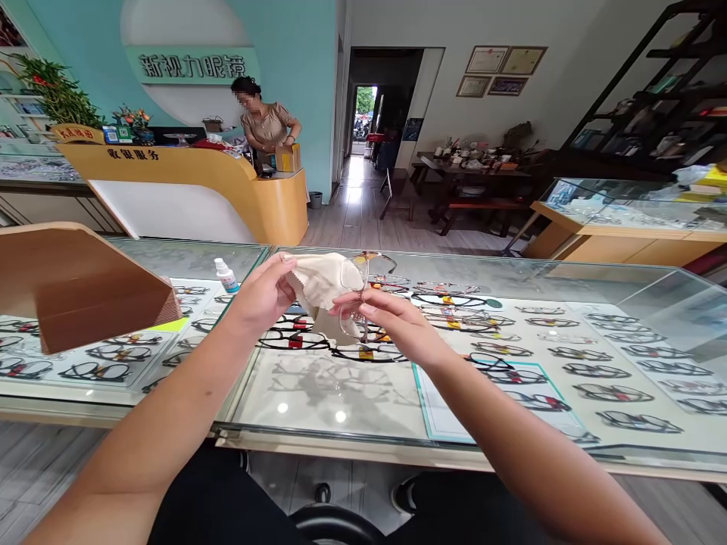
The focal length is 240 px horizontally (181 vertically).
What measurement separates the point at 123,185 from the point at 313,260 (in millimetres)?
2381

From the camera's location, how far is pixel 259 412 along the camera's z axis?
463 mm

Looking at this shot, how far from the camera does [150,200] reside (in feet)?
5.552

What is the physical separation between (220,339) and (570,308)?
3.573 feet

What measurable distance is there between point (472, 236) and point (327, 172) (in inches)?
82.36

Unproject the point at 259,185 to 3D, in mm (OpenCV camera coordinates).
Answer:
(-800, -881, 1690)

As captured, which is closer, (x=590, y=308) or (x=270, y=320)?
(x=270, y=320)

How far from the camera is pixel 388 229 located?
2854mm

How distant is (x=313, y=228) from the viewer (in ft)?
8.243

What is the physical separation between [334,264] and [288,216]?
5.914 ft

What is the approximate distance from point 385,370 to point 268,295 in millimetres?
470

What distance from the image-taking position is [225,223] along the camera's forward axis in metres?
1.835

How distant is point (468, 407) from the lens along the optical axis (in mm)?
273

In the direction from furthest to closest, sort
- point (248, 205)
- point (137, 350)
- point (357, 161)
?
point (357, 161)
point (248, 205)
point (137, 350)

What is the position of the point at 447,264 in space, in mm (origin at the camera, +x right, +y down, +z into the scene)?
(337, -43, 1037)

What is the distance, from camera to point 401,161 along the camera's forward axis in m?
4.352

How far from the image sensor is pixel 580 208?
2121 mm

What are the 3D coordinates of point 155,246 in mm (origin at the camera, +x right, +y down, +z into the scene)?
(-946, -157, 937)

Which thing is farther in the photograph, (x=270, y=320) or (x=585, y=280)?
(x=585, y=280)

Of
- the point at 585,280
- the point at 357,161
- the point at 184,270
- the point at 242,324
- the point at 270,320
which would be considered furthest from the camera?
the point at 357,161

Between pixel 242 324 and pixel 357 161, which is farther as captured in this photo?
pixel 357 161

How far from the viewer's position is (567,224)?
6.520ft

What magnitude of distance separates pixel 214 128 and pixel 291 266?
3444mm
